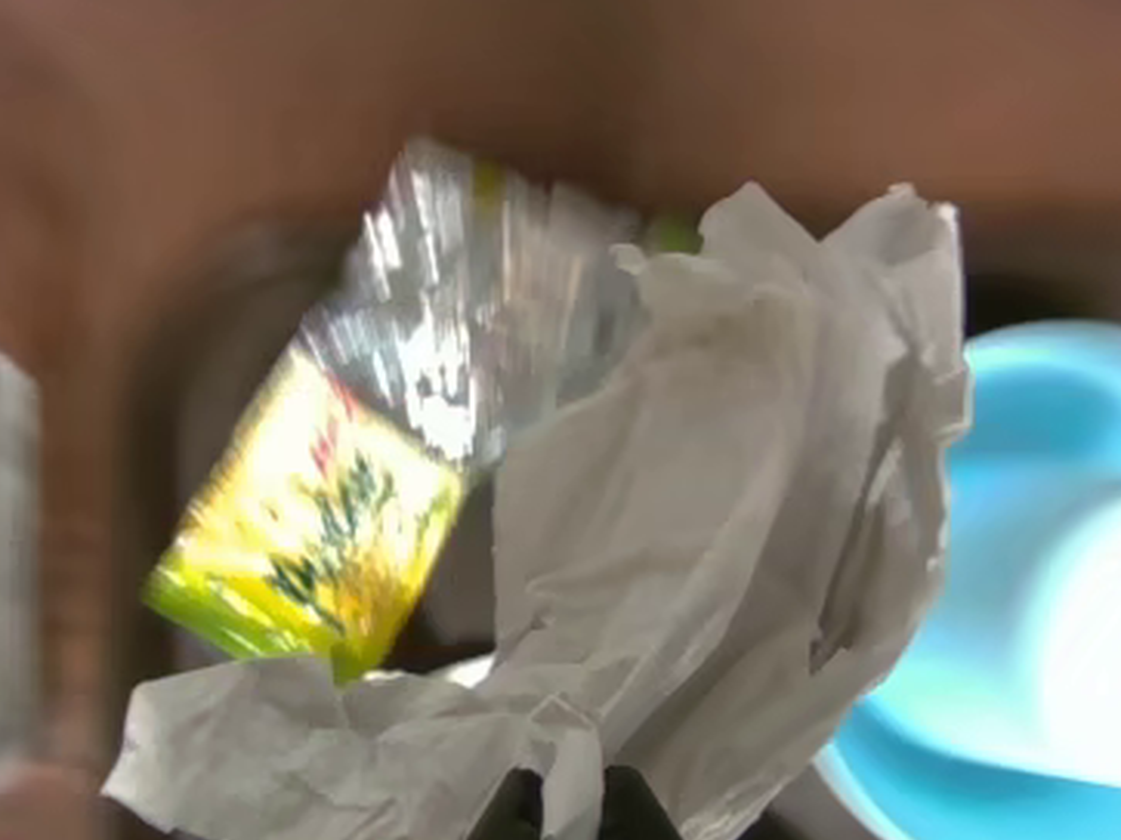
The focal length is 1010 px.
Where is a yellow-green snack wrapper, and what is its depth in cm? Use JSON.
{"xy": [291, 572], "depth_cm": 24.3}
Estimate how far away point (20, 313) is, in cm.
25.5
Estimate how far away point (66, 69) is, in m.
0.262
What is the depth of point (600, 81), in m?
0.270
